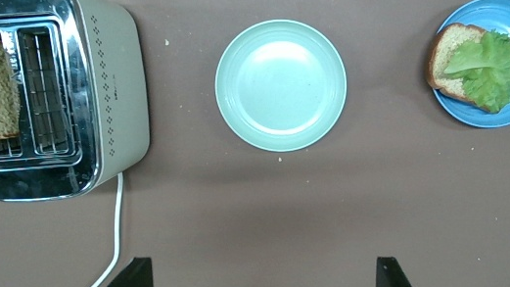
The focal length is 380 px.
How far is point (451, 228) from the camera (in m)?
0.630
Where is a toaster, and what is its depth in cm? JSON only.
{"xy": [69, 41], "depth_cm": 40.6}
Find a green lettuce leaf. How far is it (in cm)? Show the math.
Location: (492, 66)
Edge pixels: (473, 100), (507, 36)
Apparent span = √((507 - 473)² + (100 - 36)²) = 72 px
Real span ≈ 10.3 cm
Depth = focal length · real span / apparent span = 380 · 10.3 / 72 = 54.4 cm
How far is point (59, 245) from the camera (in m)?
0.624
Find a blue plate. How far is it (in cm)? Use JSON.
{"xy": [507, 15], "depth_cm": 57.6}
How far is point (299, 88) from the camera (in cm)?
58.6
